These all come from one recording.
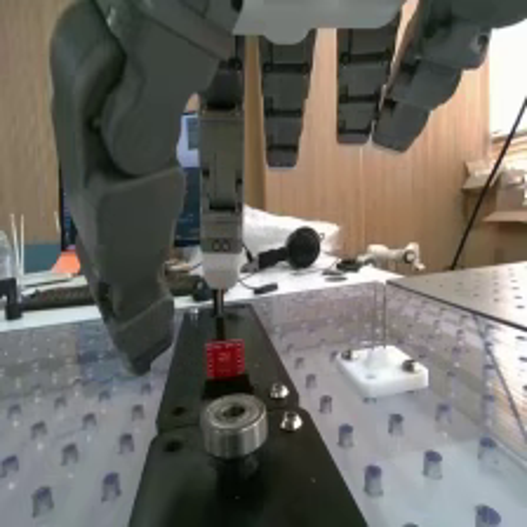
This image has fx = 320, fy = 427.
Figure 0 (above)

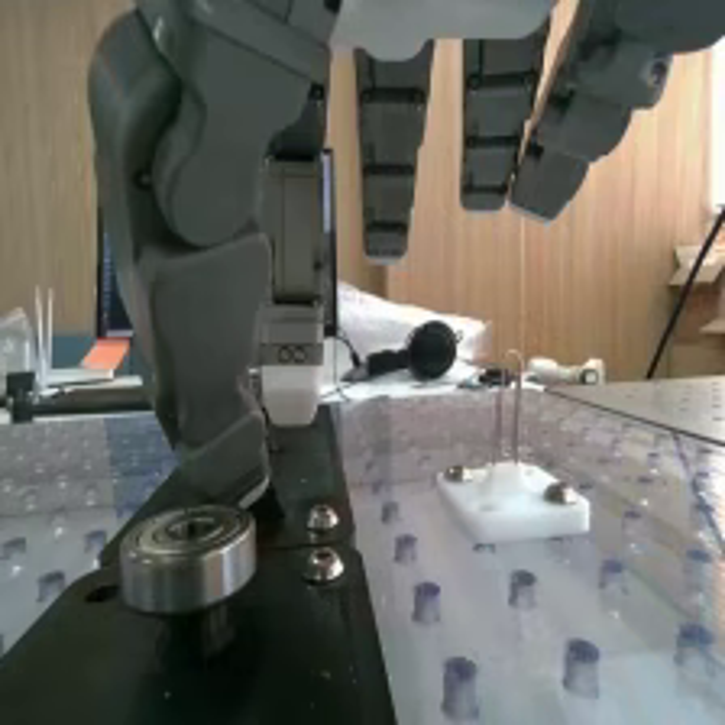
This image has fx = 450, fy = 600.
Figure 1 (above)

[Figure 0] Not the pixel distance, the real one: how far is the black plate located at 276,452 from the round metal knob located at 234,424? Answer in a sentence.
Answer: The segment joining the black plate located at 276,452 and the round metal knob located at 234,424 has a length of 0.023 m.
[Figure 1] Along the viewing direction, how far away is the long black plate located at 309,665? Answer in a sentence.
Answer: The depth of the long black plate located at 309,665 is 0.075 m.
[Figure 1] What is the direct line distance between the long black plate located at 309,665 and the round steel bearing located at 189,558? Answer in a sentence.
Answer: The real-world distance between the long black plate located at 309,665 and the round steel bearing located at 189,558 is approximately 0.025 m.
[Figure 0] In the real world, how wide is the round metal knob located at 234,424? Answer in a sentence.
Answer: The span of the round metal knob located at 234,424 from edge to edge is 0.023 m.
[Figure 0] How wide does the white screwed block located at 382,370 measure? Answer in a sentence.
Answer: The physical width of the white screwed block located at 382,370 comes out to 0.026 m.
